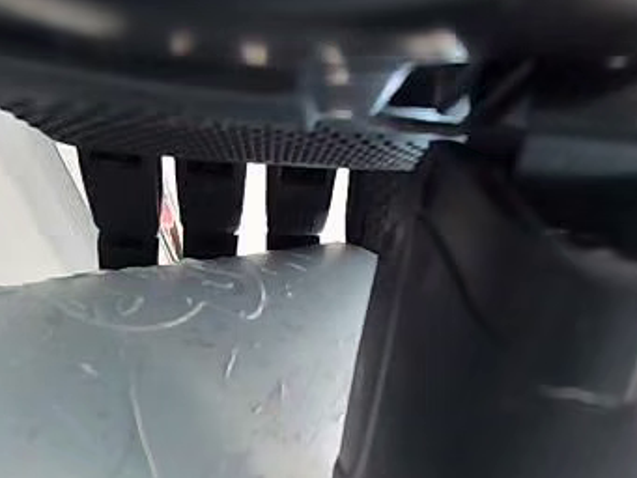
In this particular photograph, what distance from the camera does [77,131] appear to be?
93 mm

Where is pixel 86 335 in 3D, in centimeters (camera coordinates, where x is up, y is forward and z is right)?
(-1.5, 8.9, -3.7)

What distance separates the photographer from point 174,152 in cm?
10.6

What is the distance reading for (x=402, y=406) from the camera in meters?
0.059

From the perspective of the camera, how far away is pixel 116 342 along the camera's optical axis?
3.54 inches

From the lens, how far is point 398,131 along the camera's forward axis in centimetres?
7.2

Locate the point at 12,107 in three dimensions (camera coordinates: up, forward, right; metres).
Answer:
(0.017, 0.074, -0.040)

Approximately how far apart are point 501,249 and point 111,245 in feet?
0.376

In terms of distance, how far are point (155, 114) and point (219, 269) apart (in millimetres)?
50

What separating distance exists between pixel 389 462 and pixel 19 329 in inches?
2.41

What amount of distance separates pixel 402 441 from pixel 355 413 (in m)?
0.011

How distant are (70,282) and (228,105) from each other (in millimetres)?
56

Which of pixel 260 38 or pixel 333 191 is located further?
pixel 333 191

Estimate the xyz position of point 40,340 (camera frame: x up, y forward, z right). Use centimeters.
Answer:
(-1.6, 8.6, -4.3)

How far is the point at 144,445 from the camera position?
0.082 meters

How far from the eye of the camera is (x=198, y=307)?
10.1cm

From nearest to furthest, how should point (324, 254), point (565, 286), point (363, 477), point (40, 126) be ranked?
1. point (565, 286)
2. point (363, 477)
3. point (40, 126)
4. point (324, 254)

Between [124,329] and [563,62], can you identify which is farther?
[124,329]

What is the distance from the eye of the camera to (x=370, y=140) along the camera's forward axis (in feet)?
0.299

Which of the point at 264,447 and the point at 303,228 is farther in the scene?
the point at 303,228

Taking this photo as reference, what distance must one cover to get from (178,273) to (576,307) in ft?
0.260

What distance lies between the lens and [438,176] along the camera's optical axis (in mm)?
54

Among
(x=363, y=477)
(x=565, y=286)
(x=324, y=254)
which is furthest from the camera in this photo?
(x=324, y=254)
